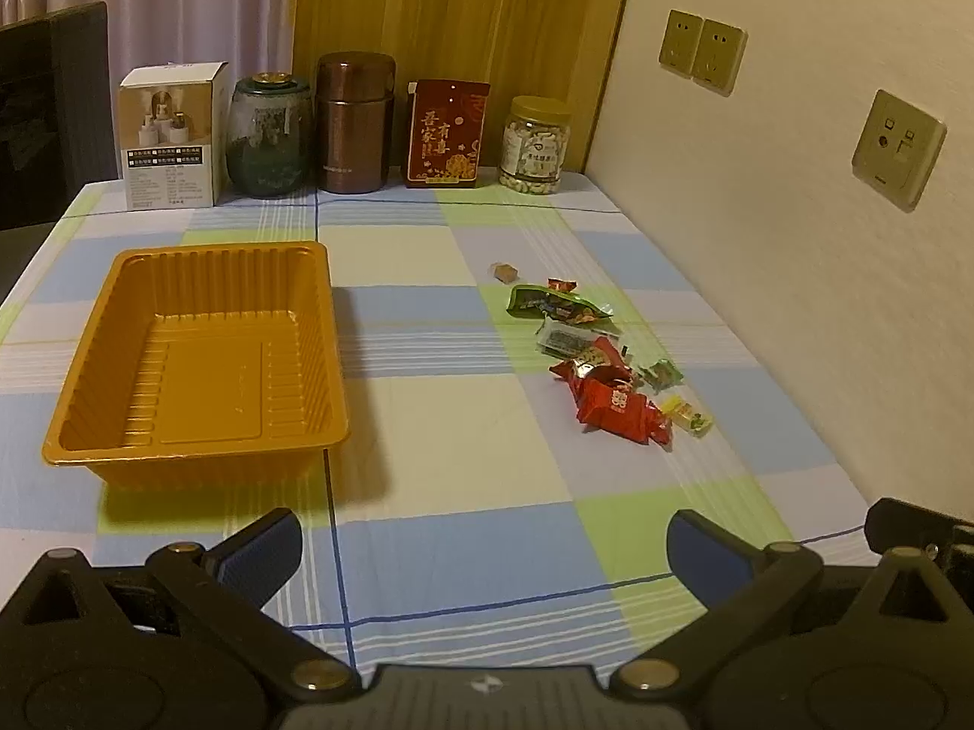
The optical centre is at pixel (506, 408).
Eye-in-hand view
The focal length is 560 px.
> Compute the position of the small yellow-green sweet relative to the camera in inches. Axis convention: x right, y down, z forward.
[7.3, 1.4, 19.1]
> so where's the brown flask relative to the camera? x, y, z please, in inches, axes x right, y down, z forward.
[-6.9, -13.6, 27.5]
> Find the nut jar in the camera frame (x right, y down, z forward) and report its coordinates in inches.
[3.1, -13.5, 31.1]
